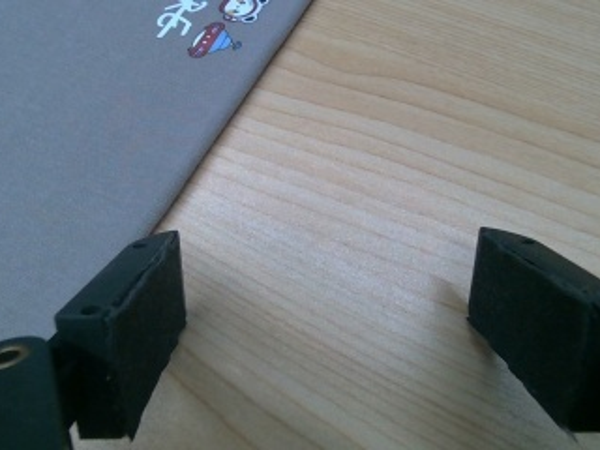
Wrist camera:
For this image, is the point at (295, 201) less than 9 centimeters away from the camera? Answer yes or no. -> no
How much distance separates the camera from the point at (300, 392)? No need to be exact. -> roughly 0.10 meters
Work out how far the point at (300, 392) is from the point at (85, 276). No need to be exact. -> roughly 0.06 meters
